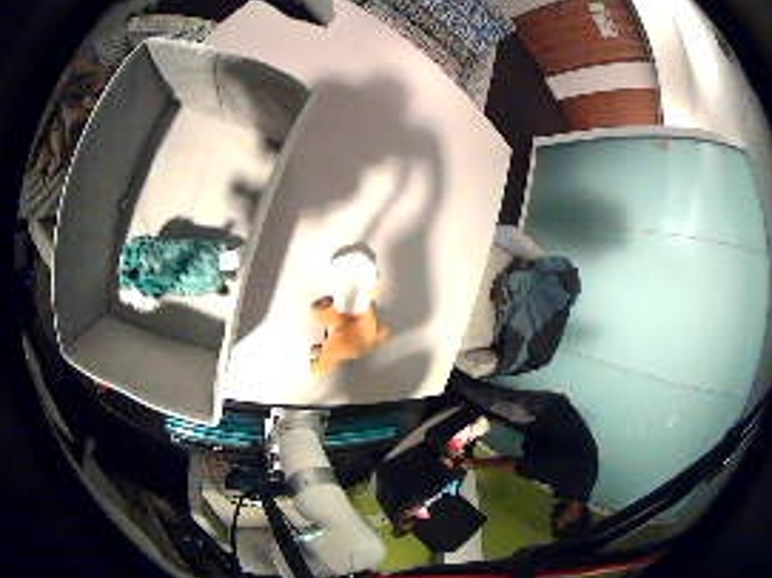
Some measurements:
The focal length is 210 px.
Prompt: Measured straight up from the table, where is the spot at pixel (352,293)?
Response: roughly 72 mm

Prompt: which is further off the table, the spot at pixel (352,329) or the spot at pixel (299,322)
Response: the spot at pixel (352,329)

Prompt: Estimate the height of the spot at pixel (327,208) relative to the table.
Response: roughly 0 mm

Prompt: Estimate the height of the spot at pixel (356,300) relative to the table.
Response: roughly 78 mm

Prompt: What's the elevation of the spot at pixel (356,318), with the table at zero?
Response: roughly 75 mm

